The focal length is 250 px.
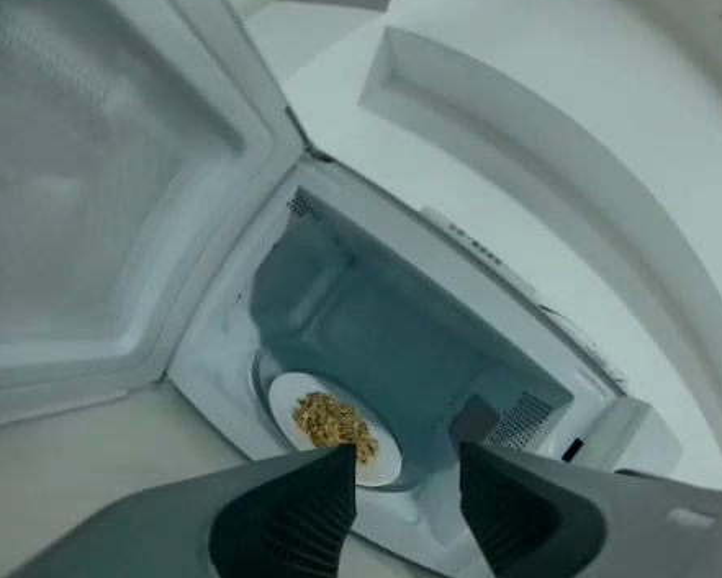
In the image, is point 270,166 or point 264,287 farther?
point 264,287

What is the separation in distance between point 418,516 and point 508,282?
23.3 centimetres

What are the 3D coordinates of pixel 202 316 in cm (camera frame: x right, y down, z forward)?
(-13.6, 2.0, 20.1)

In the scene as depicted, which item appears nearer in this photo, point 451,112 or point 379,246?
point 379,246

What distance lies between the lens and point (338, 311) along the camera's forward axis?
457 millimetres

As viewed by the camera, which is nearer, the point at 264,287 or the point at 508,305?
the point at 508,305

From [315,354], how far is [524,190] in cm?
59.3

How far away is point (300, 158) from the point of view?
194 mm

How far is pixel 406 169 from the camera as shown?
55.9cm

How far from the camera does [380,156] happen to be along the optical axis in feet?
1.89

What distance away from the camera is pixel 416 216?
0.583ft

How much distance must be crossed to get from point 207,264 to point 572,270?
2.167 feet

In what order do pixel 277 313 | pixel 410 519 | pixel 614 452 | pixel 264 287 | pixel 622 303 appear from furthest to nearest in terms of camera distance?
pixel 622 303
pixel 277 313
pixel 264 287
pixel 410 519
pixel 614 452

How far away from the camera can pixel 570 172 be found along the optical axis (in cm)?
45.2

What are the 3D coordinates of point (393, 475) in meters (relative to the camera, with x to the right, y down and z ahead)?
(0.025, 0.186, 0.204)

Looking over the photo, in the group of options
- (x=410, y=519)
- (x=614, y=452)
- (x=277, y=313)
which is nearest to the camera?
(x=614, y=452)

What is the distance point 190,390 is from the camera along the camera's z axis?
19.3cm

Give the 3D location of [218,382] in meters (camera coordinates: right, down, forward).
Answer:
(-0.128, 0.077, 0.201)

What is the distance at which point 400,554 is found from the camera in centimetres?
14.1

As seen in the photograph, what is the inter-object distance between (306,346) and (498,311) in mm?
361

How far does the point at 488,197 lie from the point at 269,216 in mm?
503

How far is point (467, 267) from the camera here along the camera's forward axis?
166 mm

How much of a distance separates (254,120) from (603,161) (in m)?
0.63
